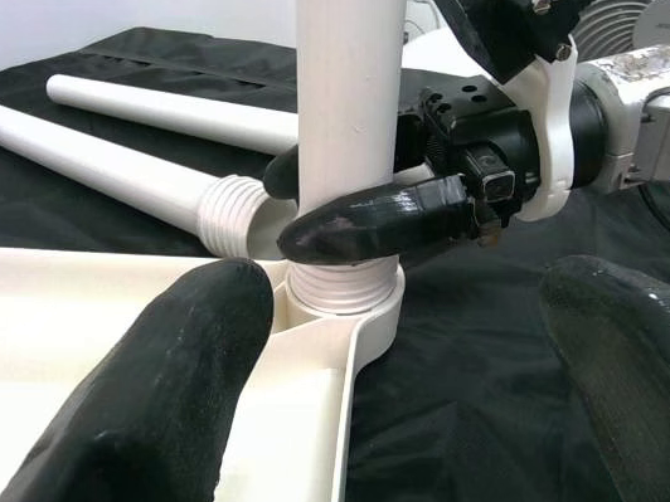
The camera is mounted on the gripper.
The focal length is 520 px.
Operator: If I'm looking through this camera, how far away is the surface at (448, 479)? A rough figure will do.
Robot: Somewhere near 190 mm.
Operator: The surface at (571, 101) or the surface at (586, 373), farther from camera?
Robot: The surface at (571, 101), it's more distant.
Operator: Distance, the surface at (586, 373) to the surface at (642, 132)? A rough figure will do.
Robot: I'd say 161 mm.
Operator: Which is the closer of the two, the surface at (642, 132) or the surface at (310, 9)?
Robot: The surface at (310, 9) is closer.
Operator: If I'm looking through this camera, how far away is the surface at (611, 154)? A rough figure will do.
Robot: The depth is 206 mm.
Operator: How far from the camera would you say the surface at (367, 296) is? A rough figure will do.
Robot: Close to 208 mm.
